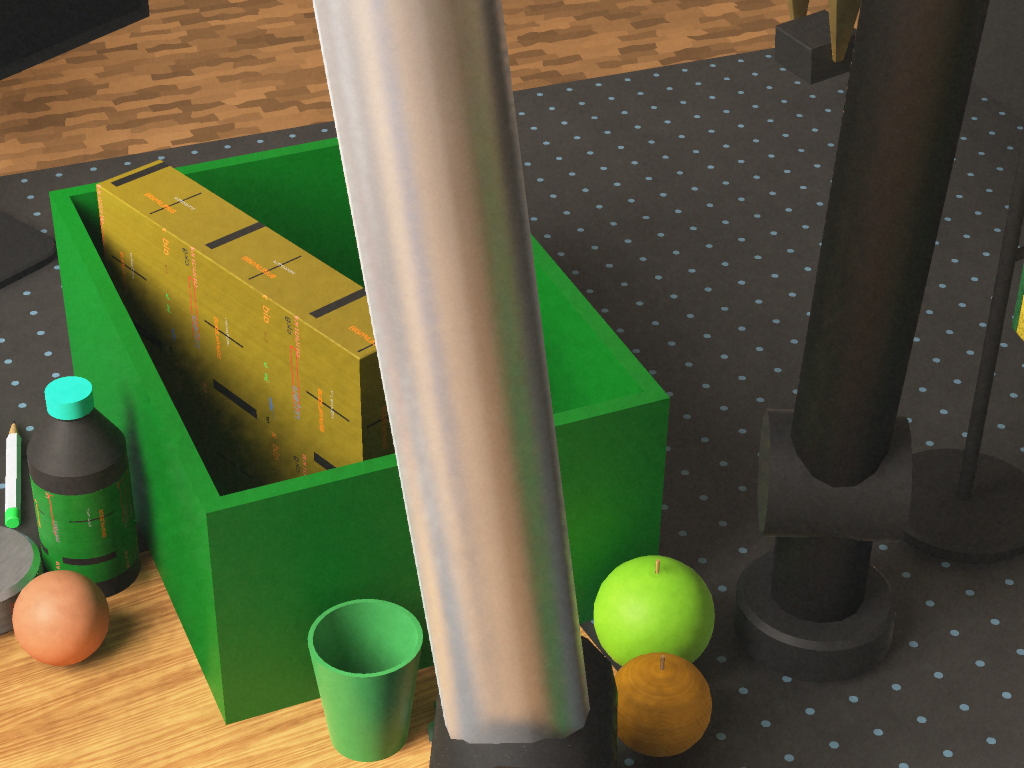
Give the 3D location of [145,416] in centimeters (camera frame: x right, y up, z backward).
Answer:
(-23.3, -2.1, -127.2)

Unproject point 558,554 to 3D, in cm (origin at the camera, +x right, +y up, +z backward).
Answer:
(2.3, -8.5, -99.4)

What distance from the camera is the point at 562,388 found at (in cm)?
138.6

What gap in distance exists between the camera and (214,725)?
1248 mm

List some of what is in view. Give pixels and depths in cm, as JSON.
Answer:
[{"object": "ball", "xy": [60, 617], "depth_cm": 125.2}, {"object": "bottle", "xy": [83, 490], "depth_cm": 128.8}]

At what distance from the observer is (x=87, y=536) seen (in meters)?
1.310

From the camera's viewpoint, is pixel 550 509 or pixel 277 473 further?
pixel 277 473

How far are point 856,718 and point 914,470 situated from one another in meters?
0.251

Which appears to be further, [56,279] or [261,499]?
[56,279]

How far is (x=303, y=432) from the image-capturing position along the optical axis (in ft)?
4.339

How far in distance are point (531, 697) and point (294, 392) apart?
359 mm

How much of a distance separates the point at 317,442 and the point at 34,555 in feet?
0.669

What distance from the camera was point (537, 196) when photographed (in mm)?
1795

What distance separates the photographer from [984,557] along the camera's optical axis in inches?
54.39

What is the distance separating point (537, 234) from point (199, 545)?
62.8 centimetres

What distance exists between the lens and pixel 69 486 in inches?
50.58

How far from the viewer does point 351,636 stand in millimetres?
1232

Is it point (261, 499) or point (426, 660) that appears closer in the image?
point (261, 499)
